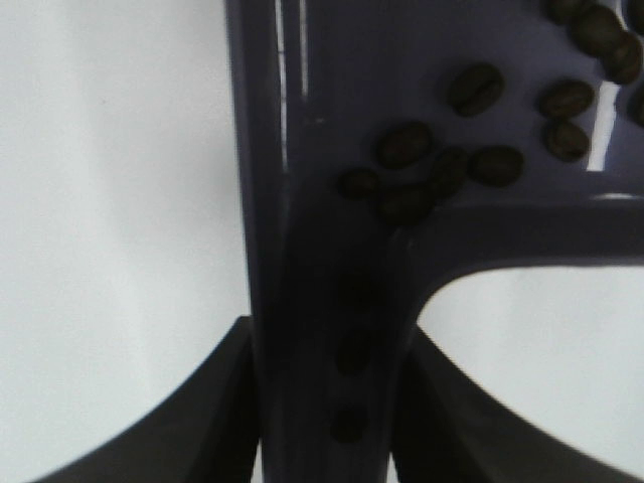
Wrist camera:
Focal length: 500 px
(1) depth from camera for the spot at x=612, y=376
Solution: Around 9.1 in.
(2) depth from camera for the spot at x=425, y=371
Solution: Around 3.5 in.
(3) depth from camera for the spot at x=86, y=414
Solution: Around 8.5 in.
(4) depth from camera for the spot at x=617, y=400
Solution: Around 9.3 in.
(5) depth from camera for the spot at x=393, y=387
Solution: Around 4.2 in.
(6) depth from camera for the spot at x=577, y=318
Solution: Around 8.6 in.
